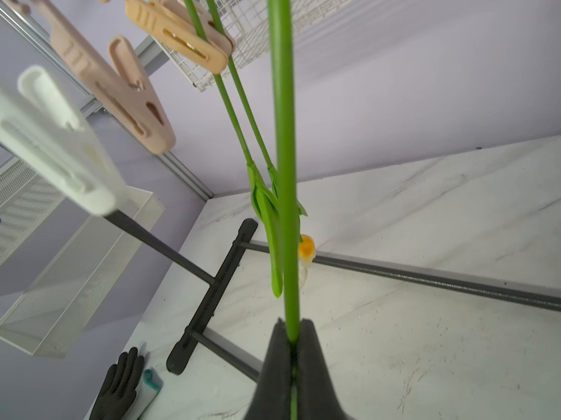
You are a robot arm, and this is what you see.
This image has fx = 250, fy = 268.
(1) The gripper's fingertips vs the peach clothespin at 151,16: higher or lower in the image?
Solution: lower
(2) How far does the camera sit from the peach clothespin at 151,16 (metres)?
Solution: 0.149 meters
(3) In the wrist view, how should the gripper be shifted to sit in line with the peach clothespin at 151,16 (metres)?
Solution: left: 0.086 meters and up: 0.110 meters
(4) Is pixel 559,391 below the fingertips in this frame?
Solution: yes
